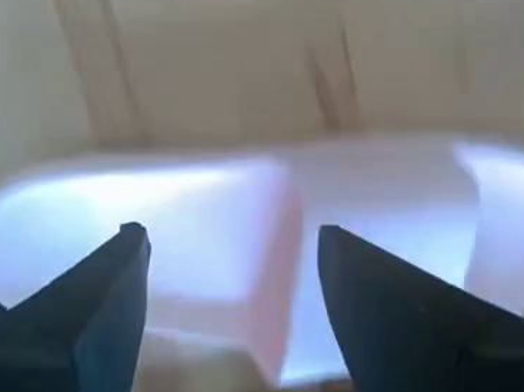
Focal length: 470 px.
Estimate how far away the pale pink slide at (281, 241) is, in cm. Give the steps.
Real size ≈ 9.0 cm
Edge pixels: (276, 149), (291, 382)
Apparent size = √((291 − 276)² + (382 − 149)²) = 233 px
Distance from the camera = focal length × real size / apparent size = 470 × 9.0 / 233 = 18.2 cm
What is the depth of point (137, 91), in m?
0.218
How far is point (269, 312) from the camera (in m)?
0.191
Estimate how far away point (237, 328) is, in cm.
20.5
